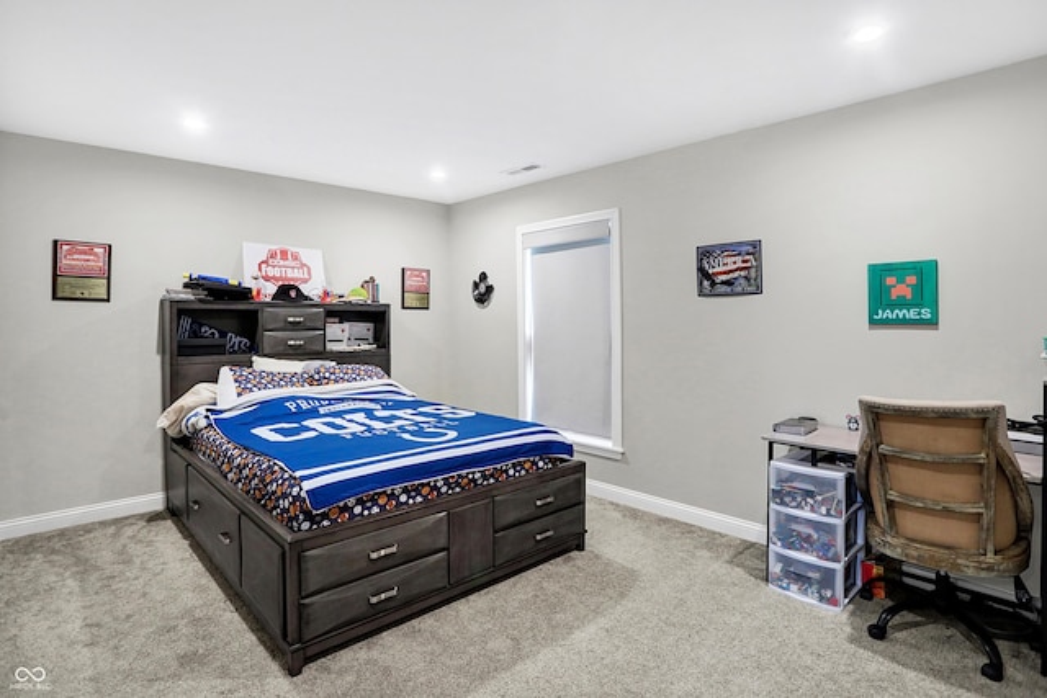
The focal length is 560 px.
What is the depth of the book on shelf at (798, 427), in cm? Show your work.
Opposite edges: (773, 424), (818, 427)
Physical size ≈ 23.1 cm
Size in pixels = √((818 - 773)² + (427 - 424)²) = 45 px
Depth = focal length × physical size / size in pixels = 560 × 23.1 / 45 = 287.5 cm
